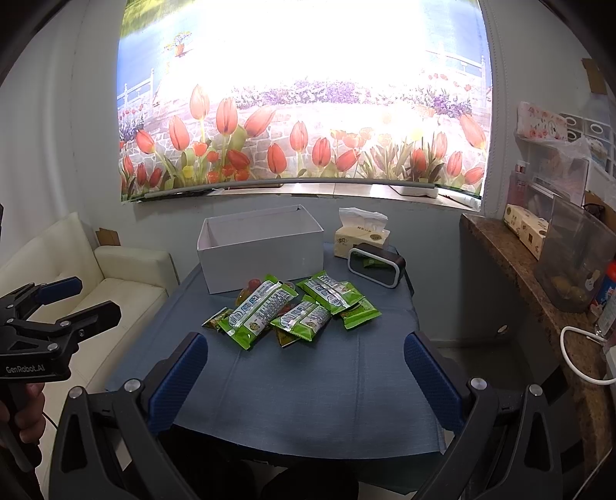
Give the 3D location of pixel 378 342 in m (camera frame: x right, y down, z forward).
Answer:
(0.135, 0.140, 0.403)

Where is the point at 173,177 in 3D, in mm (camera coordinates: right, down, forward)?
(-493, -334, 750)

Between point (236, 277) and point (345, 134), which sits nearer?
point (236, 277)

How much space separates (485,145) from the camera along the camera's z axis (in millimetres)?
554

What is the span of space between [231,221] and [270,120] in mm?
340

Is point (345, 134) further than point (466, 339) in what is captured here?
No

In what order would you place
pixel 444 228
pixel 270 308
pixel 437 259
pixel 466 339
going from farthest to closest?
pixel 466 339 > pixel 437 259 > pixel 444 228 > pixel 270 308

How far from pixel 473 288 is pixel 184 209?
1272mm

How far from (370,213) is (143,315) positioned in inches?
38.31

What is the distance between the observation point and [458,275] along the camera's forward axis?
81.3cm

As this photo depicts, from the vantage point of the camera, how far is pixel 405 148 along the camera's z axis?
640mm

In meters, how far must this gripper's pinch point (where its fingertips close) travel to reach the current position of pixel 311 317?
0.289

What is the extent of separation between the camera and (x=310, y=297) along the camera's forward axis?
504mm

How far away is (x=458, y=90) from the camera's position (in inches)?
18.93

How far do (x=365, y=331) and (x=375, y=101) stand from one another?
64.3cm

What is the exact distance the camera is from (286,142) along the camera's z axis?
66.8cm

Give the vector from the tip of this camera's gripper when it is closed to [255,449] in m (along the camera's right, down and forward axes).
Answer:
(-0.068, 0.217, 0.121)

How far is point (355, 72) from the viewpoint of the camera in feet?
1.698

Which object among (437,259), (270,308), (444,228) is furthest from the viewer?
(437,259)

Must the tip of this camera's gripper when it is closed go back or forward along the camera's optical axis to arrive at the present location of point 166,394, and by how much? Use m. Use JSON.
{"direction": "back", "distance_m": 0.062}

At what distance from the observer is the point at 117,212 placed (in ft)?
3.105

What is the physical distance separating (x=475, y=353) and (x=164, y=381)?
1.394 meters

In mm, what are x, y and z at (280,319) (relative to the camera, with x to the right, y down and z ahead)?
(-41, 91, 394)

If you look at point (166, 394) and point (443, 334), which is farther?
point (443, 334)

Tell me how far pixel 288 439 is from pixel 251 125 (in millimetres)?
795

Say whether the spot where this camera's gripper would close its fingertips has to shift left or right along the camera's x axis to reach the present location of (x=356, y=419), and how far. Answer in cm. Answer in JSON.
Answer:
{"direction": "right", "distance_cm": 7.4}

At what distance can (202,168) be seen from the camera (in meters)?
0.731
